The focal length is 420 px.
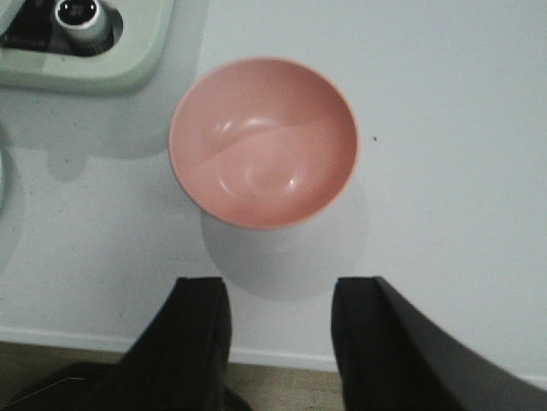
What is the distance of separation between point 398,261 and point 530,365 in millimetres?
122

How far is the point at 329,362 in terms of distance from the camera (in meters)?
0.316

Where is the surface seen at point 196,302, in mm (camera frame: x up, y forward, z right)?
(-24, 97, -17)

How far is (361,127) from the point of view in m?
0.370

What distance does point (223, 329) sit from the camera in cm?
9.9

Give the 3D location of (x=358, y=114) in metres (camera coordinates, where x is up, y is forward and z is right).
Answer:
(0.072, 0.374, 0.078)

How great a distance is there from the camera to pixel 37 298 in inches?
12.66

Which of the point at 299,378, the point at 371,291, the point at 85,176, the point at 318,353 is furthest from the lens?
the point at 299,378

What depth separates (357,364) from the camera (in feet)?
0.267

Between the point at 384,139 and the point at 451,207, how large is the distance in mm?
80

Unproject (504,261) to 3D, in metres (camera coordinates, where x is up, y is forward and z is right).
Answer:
(-0.053, 0.343, 0.189)

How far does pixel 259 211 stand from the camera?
12.76 inches

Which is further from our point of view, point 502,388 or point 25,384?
point 25,384

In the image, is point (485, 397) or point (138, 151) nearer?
point (485, 397)

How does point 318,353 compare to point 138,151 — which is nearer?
point 318,353

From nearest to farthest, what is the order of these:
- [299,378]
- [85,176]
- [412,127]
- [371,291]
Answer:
[371,291], [85,176], [412,127], [299,378]

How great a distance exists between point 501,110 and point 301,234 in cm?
21.4

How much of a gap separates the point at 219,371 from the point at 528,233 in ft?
1.122

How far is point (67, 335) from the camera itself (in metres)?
0.316

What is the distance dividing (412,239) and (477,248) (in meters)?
0.053

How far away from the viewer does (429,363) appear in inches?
2.88

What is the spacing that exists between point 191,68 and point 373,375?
348 mm

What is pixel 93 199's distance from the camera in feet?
1.127
